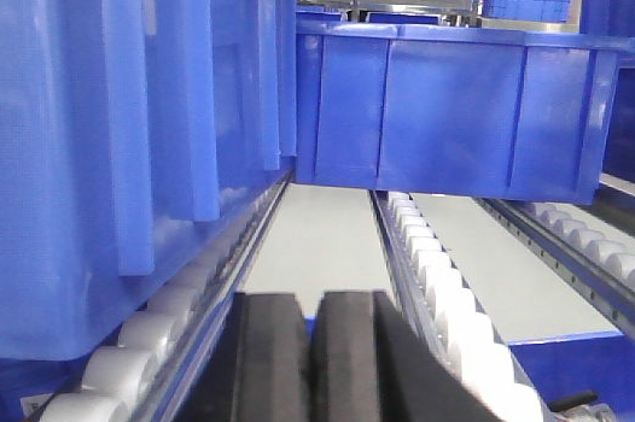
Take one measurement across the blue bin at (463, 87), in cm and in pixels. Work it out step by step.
True size: about 16.5 cm
Opposite edges: (456, 193), (467, 29)
Size in the image = sqrt((467 - 456)^2 + (193 - 29)^2) = 164 px
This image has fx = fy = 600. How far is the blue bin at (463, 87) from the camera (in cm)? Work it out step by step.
Distance = focal length * true size / size in the image = 600 * 16.5 / 164 = 60.4 cm
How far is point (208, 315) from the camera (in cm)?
34.7
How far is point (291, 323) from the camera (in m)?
0.097
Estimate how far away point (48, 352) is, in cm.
19.8
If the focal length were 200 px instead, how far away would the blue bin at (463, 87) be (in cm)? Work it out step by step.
Distance = focal length * true size / size in the image = 200 * 16.5 / 164 = 20.1 cm
